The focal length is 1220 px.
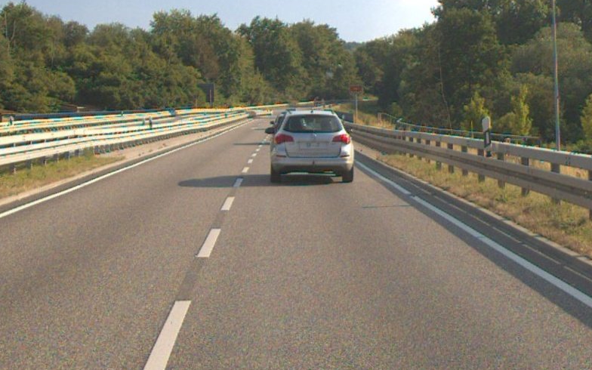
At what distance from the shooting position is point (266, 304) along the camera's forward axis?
10.1 metres

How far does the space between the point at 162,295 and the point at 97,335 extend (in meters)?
1.89

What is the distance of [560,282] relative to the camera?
11.6 meters

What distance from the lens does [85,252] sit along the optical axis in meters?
14.1

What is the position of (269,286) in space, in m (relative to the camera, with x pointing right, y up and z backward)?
(-0.24, -0.88, -11.29)

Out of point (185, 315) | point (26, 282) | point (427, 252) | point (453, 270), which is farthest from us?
point (427, 252)

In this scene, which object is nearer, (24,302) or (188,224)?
(24,302)

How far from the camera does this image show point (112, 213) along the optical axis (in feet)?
66.7

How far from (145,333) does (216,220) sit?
10.1 metres

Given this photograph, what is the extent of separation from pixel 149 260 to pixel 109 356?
5.52m

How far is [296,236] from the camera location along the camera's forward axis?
16221mm

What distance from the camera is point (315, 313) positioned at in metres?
9.69

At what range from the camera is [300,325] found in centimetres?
922

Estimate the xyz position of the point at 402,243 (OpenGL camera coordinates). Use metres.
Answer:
(1.34, -0.70, -15.36)

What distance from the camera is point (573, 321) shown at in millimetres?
9451

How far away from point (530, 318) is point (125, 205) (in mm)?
14082

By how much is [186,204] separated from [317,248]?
8360 millimetres

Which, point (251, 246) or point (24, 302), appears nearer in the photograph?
point (24, 302)

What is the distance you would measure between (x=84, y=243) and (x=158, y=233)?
154 centimetres

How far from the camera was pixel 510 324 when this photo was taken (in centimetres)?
913

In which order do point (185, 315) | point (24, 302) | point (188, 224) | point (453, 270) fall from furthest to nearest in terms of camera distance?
point (188, 224) > point (453, 270) > point (24, 302) > point (185, 315)

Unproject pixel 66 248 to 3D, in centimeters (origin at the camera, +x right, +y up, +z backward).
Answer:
(-271, -71, -1461)
